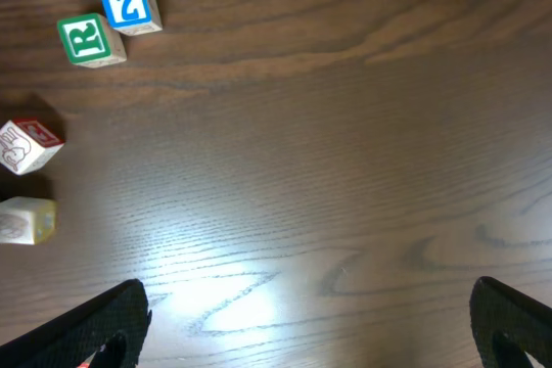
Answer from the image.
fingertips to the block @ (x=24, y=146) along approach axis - 0.162 meters
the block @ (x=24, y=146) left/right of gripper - left
